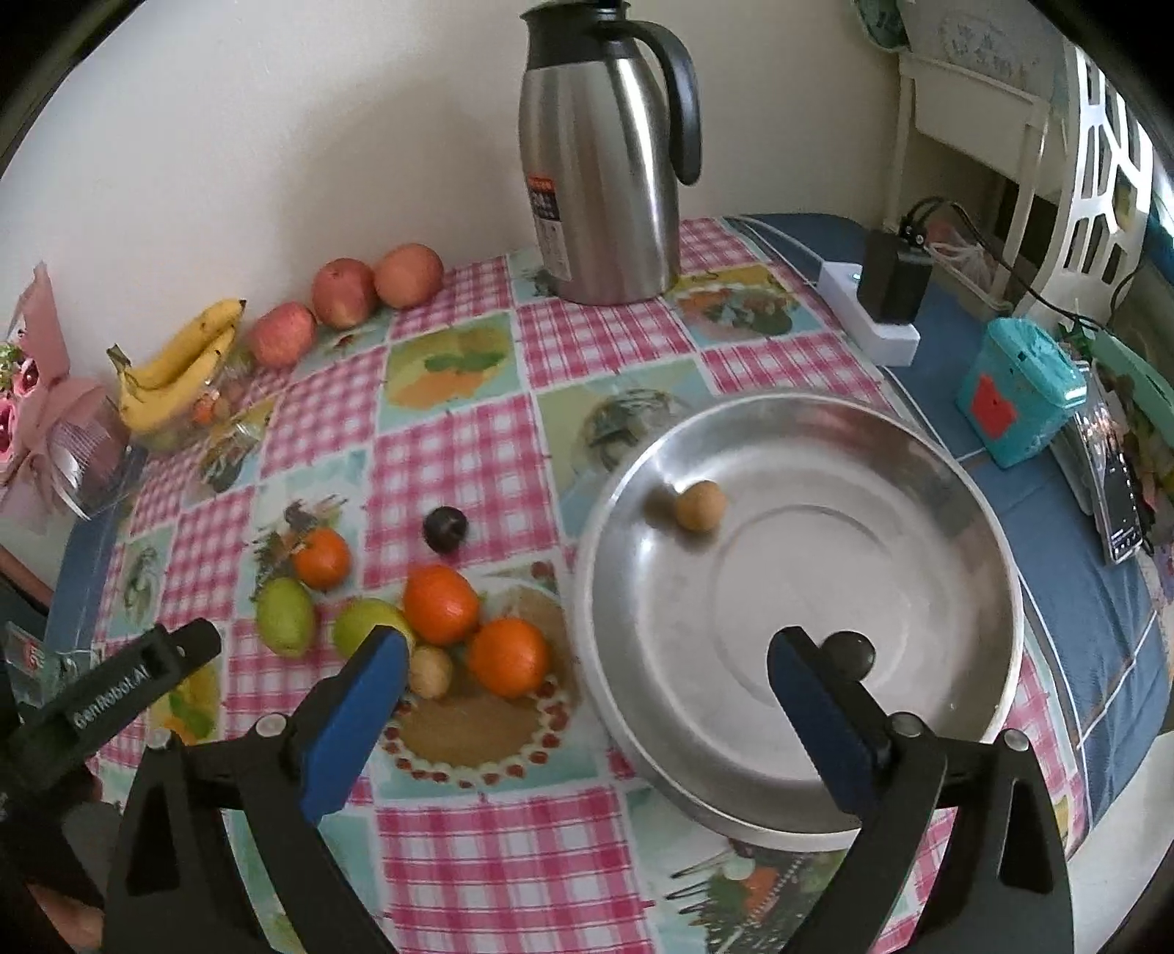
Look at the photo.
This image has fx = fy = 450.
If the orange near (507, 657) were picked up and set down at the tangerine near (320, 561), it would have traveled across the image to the left.
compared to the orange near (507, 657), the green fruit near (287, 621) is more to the left in this shot.
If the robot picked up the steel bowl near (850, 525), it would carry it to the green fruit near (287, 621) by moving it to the left in the frame.
